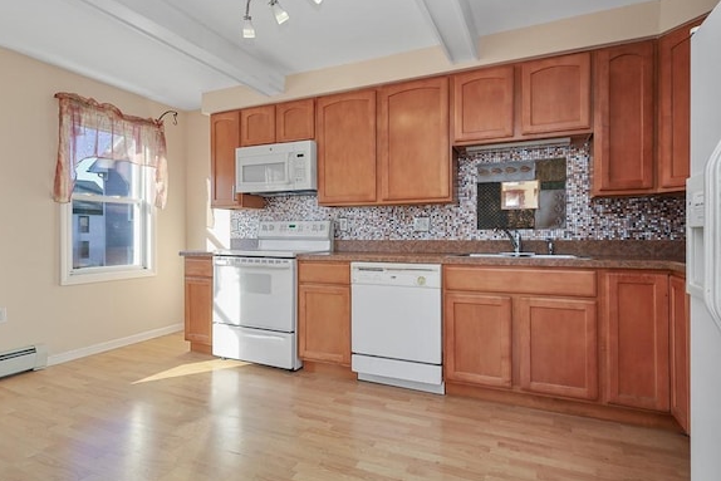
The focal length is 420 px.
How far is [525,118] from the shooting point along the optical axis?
9.04 ft

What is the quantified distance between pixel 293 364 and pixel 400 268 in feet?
3.70

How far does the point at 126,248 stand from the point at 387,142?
2.75 m

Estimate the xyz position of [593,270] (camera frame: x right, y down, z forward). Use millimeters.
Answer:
(1291, 168, 2358)

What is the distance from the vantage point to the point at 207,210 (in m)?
4.46

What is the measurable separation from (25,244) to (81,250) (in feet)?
1.63

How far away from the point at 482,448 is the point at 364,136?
2265 mm

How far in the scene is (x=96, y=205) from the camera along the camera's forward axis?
374 centimetres

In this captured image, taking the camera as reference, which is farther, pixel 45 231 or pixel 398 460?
pixel 45 231

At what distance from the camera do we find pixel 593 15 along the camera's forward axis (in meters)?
2.57

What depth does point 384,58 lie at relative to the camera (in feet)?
10.3

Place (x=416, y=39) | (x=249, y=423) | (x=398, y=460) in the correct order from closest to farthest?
(x=398, y=460)
(x=249, y=423)
(x=416, y=39)

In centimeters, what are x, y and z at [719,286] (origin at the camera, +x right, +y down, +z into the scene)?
(95, 12, 114)

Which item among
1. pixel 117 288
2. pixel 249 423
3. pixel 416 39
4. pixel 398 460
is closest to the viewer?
pixel 398 460

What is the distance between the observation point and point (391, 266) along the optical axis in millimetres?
2816

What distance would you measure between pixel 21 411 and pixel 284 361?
160 centimetres

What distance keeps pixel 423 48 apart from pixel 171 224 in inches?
121

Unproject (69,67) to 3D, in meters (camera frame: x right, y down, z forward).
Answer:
(-2.33, -1.39, 3.30)

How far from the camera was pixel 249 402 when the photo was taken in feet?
8.40

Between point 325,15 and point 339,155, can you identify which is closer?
point 325,15

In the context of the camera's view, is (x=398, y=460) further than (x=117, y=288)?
No

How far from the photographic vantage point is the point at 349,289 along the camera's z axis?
2985 mm

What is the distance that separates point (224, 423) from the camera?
7.42ft
